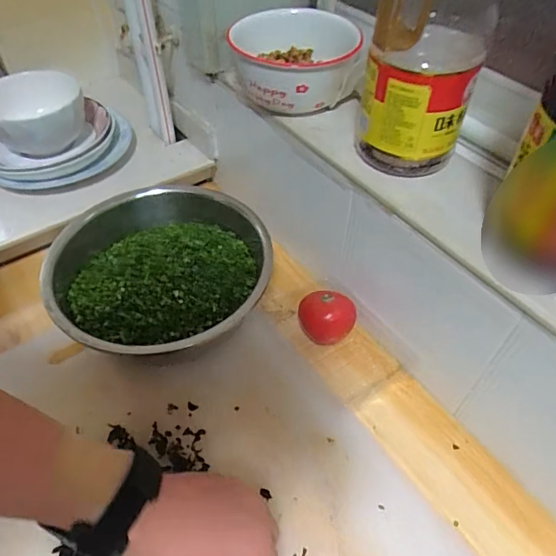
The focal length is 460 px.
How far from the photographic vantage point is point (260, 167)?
27.98 inches

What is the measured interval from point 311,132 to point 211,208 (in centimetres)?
16.7

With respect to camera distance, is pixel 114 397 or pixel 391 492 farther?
pixel 114 397

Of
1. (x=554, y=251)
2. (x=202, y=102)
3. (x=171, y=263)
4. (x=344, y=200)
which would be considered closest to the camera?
(x=554, y=251)

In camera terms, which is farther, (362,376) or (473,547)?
(362,376)

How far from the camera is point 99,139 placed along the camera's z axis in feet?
2.301

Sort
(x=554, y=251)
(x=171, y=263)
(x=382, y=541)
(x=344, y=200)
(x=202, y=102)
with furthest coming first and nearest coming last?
(x=202, y=102) → (x=171, y=263) → (x=344, y=200) → (x=382, y=541) → (x=554, y=251)

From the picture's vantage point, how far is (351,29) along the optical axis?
0.505m

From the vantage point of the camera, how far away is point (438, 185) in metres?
0.441

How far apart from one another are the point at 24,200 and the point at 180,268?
31.6 centimetres

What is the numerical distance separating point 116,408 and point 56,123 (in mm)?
417

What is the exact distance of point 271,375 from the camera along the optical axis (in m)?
0.508

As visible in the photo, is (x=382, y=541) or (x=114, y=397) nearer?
(x=382, y=541)

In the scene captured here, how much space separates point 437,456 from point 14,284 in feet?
1.875

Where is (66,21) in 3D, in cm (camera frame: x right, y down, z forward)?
(-46.2, -56.1, 99.8)

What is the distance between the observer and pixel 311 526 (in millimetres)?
421

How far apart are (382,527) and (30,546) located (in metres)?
0.318

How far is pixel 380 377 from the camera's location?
1.742 ft

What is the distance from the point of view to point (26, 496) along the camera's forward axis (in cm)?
27.2

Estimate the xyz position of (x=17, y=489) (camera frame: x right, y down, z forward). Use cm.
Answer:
(-15.4, 12.5, 27.0)

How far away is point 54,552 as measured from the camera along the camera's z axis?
16.05 inches

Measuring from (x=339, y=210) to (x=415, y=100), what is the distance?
0.537 feet

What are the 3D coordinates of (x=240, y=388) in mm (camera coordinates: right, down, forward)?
(-42, 121, 503)
